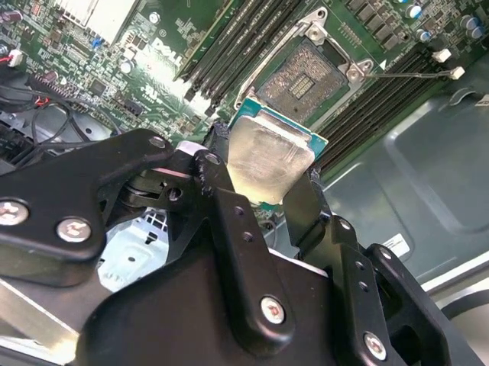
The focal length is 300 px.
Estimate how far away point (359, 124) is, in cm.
27.1
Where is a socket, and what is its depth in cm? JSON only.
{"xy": [302, 76], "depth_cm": 24.6}
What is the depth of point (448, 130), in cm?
23.1
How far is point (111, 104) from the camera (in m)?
0.27
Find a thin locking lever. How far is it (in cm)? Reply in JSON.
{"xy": [412, 74], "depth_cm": 24.1}
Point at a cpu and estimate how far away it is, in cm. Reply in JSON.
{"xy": [267, 156], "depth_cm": 14.4}
